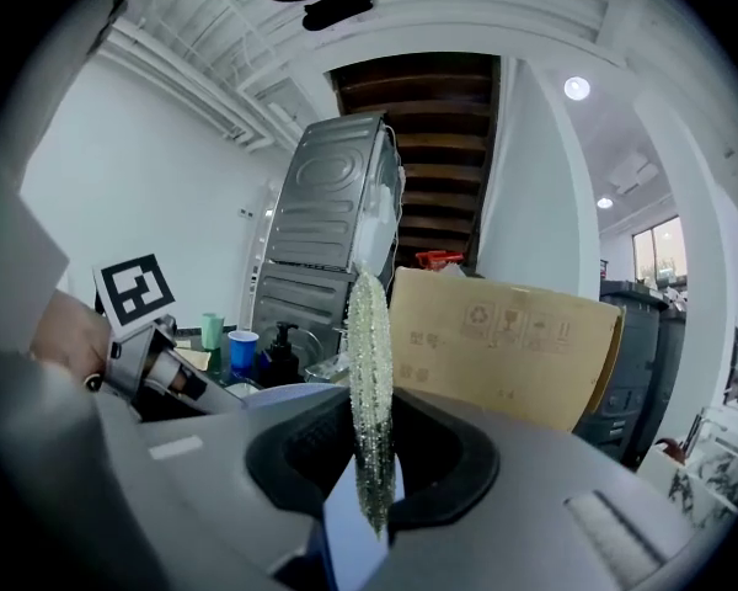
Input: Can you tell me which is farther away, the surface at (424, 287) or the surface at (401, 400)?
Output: the surface at (424, 287)
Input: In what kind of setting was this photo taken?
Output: An indoor room with white walls
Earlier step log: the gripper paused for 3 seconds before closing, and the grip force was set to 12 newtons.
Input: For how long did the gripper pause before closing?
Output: 3 seconds
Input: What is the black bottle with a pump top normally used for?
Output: Dispensing liquid, such as soap
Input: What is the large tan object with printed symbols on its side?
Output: It is a cardboard box.
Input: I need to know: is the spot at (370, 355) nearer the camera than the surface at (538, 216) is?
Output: yes
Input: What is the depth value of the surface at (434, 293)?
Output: ~330 mm
